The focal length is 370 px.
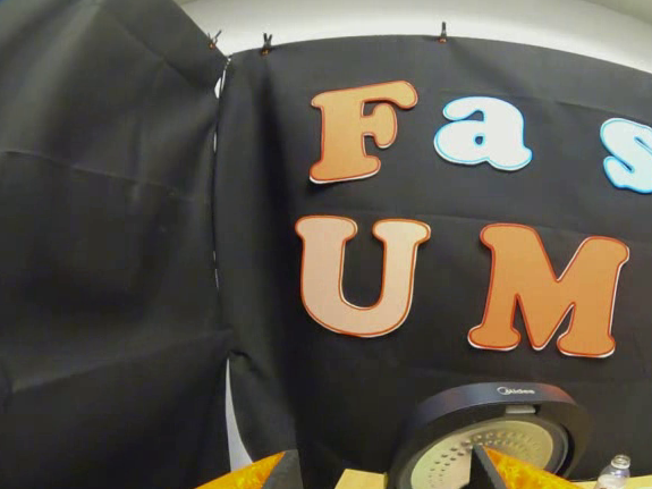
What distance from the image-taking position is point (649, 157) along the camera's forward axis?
1.994 ft

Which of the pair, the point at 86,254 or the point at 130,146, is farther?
the point at 130,146

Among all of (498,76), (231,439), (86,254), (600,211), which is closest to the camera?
(86,254)

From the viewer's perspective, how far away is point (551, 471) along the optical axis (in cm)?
28.8

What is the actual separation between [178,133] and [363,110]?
47.7cm

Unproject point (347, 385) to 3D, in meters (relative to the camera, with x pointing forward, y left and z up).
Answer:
(0.837, -0.047, -0.395)

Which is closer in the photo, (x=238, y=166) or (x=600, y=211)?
(x=600, y=211)

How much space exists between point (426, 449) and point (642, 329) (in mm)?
672

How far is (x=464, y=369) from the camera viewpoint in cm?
72.4

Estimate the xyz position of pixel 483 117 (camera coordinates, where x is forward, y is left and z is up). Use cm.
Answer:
(78.9, -36.9, 37.2)

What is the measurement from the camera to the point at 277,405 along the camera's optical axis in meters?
0.95

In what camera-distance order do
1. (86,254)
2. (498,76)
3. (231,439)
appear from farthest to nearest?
(231,439) > (498,76) > (86,254)

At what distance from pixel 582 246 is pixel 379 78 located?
704 millimetres

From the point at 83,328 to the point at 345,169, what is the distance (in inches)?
27.38

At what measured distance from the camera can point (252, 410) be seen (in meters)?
0.93

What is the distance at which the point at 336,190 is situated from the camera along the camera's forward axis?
88.7 centimetres

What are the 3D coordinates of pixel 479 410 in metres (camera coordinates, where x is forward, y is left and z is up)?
(0.267, -0.133, -0.164)

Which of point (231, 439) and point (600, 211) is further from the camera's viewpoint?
point (231, 439)

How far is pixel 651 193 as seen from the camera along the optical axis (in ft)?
1.97

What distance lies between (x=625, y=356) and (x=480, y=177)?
0.59 metres

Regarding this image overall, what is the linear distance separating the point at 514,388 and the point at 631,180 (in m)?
0.72

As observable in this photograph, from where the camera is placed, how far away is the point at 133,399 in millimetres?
579

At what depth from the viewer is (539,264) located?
686mm
